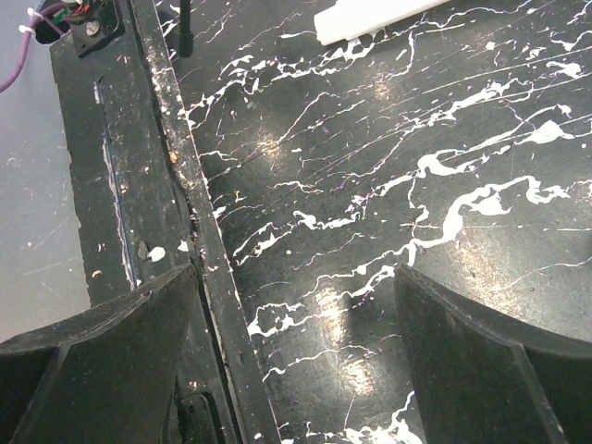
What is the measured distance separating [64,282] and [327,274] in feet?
0.914

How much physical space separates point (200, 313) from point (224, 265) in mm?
45

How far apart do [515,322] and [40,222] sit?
0.463m

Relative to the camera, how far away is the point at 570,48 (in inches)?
9.83

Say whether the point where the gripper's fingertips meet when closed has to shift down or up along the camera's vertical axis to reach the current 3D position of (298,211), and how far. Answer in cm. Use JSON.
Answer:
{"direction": "up", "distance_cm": 3.1}

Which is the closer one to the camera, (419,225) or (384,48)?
(419,225)

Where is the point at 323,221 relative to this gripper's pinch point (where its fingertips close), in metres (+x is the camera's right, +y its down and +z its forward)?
(0.023, -0.023, 0.136)

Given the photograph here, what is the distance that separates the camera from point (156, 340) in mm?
109

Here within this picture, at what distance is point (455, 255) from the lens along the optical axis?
9.70 inches

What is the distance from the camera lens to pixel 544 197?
0.235 meters

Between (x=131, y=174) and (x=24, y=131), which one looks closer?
(x=131, y=174)

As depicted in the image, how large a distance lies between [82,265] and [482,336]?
0.384m

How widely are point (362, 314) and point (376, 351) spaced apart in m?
0.027

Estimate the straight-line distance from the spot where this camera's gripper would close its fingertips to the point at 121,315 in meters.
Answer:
0.072

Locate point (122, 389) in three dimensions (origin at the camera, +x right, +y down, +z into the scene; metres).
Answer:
(-0.042, 0.040, 0.088)

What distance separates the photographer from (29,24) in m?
0.490

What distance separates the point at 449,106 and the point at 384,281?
5.49 inches

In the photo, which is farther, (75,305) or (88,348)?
(75,305)

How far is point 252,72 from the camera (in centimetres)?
34.2

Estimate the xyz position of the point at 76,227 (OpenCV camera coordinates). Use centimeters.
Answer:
(-23.2, 0.1, 37.9)

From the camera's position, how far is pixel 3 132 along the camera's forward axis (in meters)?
0.464

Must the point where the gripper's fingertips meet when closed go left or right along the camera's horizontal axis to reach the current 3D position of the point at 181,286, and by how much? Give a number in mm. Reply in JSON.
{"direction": "left", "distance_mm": 40}

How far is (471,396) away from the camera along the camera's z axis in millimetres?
84

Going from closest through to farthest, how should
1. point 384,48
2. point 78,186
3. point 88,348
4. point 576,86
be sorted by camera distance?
point 88,348 < point 576,86 < point 384,48 < point 78,186

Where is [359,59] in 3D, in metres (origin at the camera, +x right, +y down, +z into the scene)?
(0.053, -0.140, 0.305)

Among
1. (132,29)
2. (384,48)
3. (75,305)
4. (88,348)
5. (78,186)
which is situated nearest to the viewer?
(88,348)

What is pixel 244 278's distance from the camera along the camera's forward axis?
29.9 centimetres
